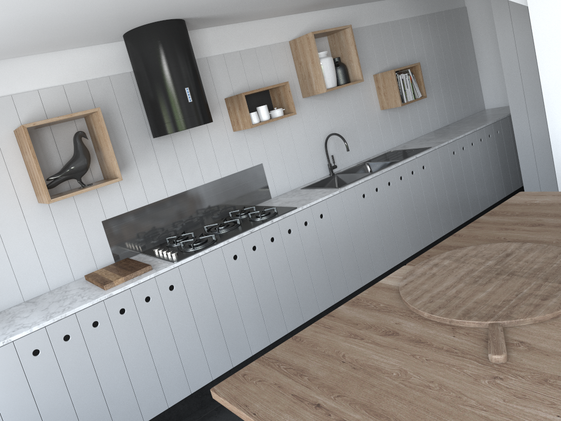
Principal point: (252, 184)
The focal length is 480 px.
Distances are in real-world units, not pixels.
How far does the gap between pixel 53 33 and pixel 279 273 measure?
6.51ft

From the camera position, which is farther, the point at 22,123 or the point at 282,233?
the point at 282,233

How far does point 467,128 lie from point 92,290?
376 cm

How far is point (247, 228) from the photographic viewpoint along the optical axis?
3.16 m

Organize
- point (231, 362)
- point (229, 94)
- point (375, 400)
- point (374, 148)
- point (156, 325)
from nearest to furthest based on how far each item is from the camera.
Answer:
point (375, 400) → point (156, 325) → point (231, 362) → point (229, 94) → point (374, 148)

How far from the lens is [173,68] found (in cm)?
300

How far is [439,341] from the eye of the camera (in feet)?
4.44

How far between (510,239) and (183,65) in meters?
2.08

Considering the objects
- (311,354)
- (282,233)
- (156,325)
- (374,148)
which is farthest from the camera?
(374,148)

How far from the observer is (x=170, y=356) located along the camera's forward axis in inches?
110

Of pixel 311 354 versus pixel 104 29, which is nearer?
pixel 311 354

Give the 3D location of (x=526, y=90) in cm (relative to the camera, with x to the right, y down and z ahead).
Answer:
(250, -86, 442)

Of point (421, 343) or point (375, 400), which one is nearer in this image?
point (375, 400)

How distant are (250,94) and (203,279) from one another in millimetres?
1541

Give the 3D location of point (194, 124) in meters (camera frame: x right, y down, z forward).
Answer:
(-0.37, -0.38, 3.07)

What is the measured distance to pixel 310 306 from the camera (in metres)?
3.39

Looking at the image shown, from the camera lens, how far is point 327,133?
4270mm

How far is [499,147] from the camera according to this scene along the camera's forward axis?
479 centimetres

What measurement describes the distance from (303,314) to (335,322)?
5.87 feet

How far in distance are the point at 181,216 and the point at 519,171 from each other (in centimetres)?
361

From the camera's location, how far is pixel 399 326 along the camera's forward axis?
1.49 metres

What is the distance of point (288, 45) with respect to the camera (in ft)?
13.2

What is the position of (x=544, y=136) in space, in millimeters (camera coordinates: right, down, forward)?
(2665, -436, 4416)
